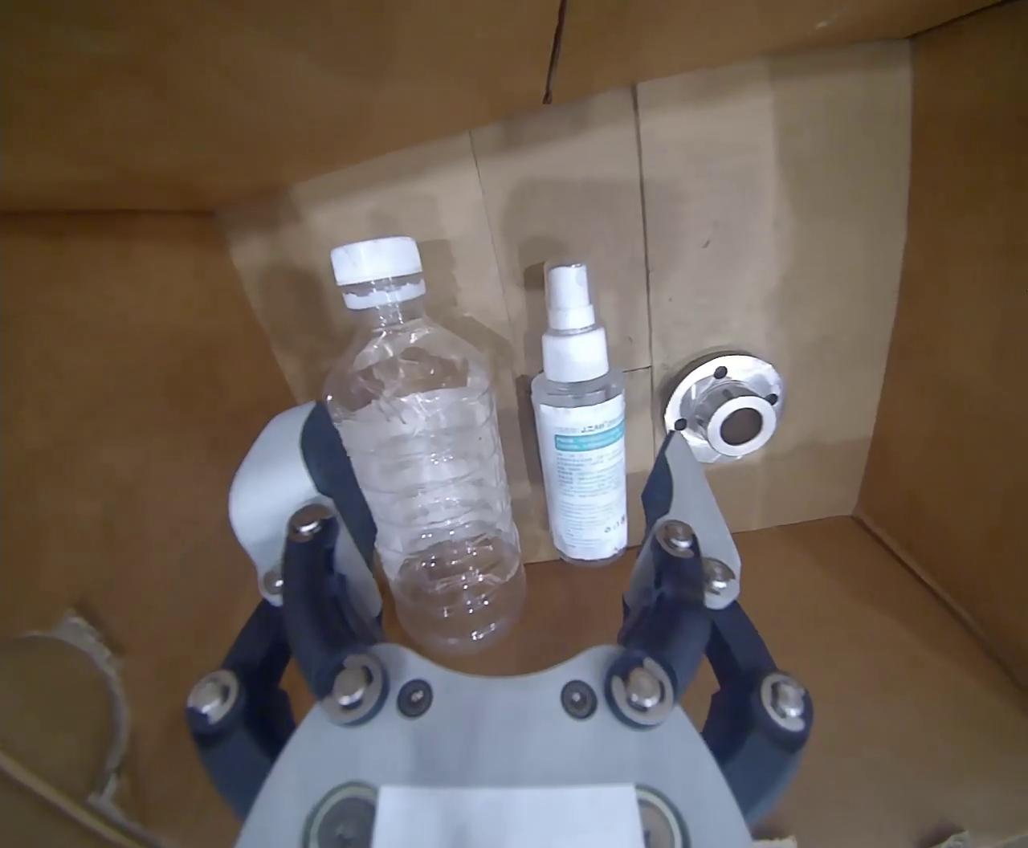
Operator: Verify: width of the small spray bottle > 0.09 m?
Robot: No.
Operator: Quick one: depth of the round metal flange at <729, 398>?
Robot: It's about 0.164 m away.
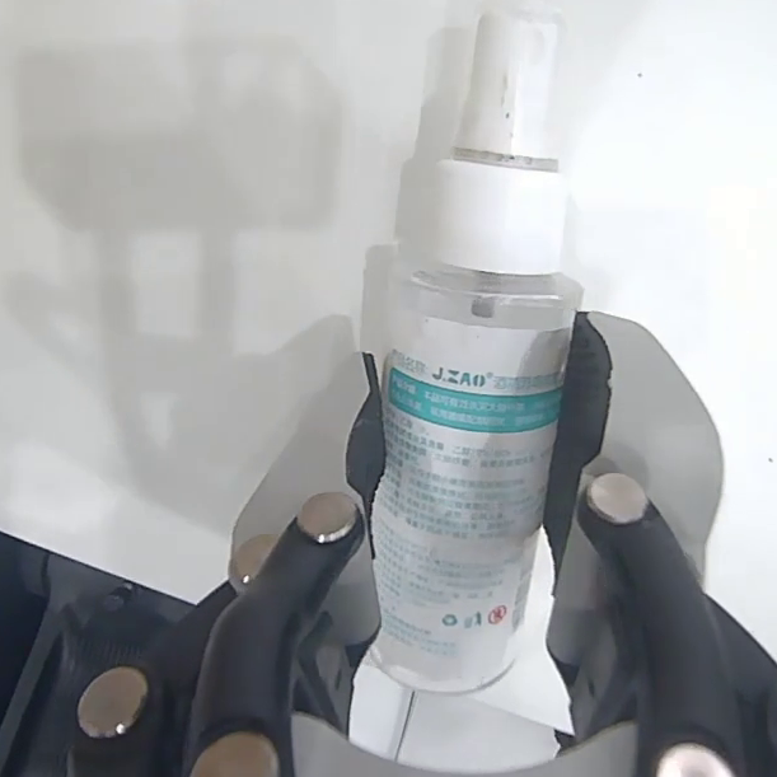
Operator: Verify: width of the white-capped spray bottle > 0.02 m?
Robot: Yes.
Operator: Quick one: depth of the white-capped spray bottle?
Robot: It's about 0.106 m away.
